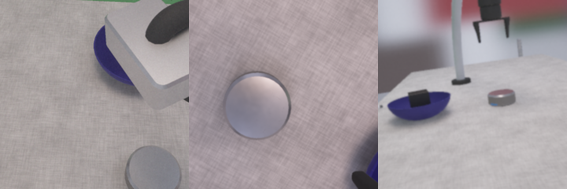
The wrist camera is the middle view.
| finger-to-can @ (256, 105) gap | 15.8 cm. |
